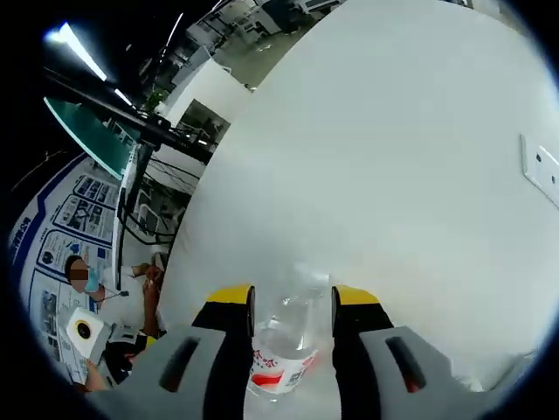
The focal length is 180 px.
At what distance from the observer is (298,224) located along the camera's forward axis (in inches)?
7.24

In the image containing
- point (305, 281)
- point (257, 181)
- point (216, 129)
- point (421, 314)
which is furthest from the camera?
point (216, 129)

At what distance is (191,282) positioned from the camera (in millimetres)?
267

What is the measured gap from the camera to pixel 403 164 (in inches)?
5.47

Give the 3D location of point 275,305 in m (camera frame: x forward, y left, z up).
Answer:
(0.169, 0.014, -0.106)

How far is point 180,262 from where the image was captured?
30.5cm

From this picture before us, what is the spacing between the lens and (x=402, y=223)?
5.05 inches

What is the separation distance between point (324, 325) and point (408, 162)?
164mm

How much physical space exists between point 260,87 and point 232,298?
37.5 cm

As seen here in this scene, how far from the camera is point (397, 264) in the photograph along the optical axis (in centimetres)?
12.1

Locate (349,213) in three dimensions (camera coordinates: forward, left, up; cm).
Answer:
(15.7, -5.3, -1.0)

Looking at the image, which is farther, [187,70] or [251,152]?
[187,70]

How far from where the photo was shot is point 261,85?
326 millimetres

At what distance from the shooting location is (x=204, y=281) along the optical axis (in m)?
0.246

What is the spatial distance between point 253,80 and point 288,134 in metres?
2.519

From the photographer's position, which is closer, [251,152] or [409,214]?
[409,214]

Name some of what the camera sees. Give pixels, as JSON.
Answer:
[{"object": "power strip", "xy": [541, 171]}]

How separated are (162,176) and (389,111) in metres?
1.694
